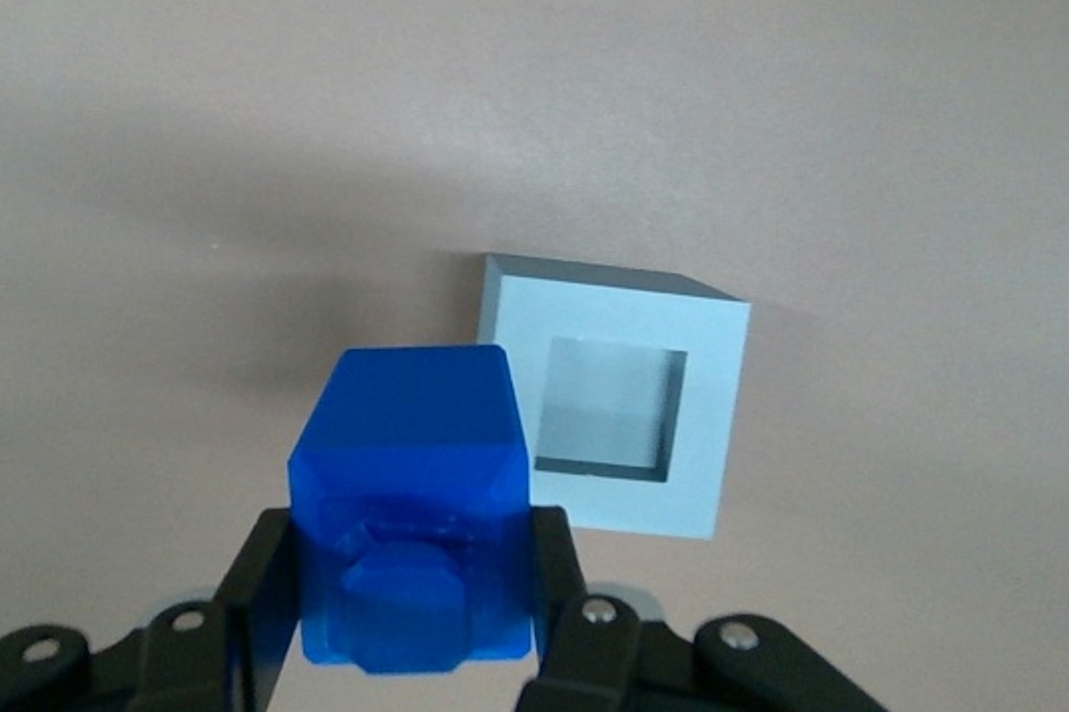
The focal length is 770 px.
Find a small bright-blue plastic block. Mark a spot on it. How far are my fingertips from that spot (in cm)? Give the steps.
Where the fingertips would meet: pixel (419, 526), depth: about 15.5 cm
Small bright-blue plastic block: pixel (411, 459), depth: about 14.2 cm
Ahead = object depth - fingertip depth = 14.2 - 15.5 = -1.3 cm
Right of the fingertips: about -0.1 cm
Down from the fingertips: about -1.7 cm
Total distance = sqrt(ahead^2 + right^2 + down^2) = sqrt((-1.3)^2 + (-0.1)^2 + (-1.7)^2) = 2.1 cm
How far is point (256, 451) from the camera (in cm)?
35.2
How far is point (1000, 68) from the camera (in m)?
0.350
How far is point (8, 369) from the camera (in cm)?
34.2
